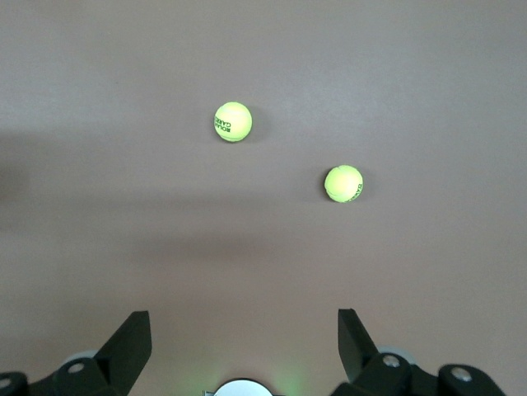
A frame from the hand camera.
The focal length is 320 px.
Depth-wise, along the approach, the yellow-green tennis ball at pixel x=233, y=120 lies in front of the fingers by 40 cm.
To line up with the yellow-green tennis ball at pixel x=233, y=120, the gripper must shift left.
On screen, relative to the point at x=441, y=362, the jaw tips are higher.
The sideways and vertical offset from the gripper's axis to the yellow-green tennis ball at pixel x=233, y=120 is 4 cm left and 15 cm up.
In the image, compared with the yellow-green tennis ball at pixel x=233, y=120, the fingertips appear lower.
